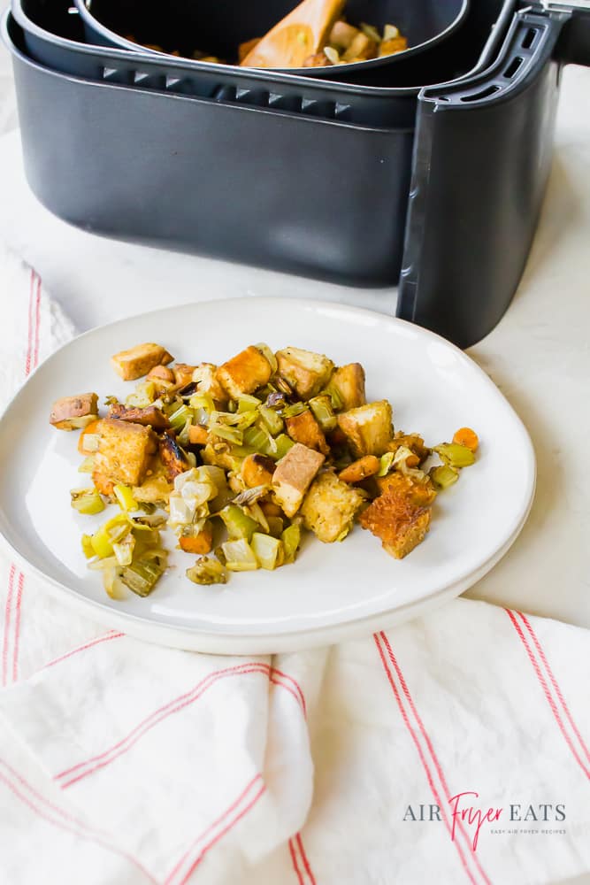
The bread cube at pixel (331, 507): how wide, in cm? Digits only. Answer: 2.2
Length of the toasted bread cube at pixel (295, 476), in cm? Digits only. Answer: 2.7
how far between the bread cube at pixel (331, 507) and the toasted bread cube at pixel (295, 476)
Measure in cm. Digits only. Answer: 1.9
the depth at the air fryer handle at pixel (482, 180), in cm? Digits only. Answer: 66.1
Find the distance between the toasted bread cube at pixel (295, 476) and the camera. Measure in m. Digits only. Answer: 0.594
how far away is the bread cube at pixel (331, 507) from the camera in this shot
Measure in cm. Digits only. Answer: 59.4
